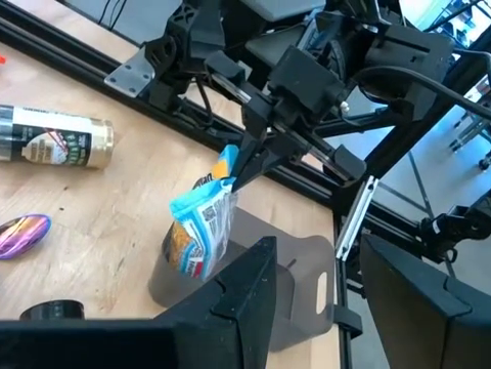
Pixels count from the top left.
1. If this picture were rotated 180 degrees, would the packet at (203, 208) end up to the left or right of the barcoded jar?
left
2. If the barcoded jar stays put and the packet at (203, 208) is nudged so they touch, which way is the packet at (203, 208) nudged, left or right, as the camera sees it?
left
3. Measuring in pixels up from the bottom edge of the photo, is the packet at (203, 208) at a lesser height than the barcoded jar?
yes
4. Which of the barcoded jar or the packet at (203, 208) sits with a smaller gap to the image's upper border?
the barcoded jar
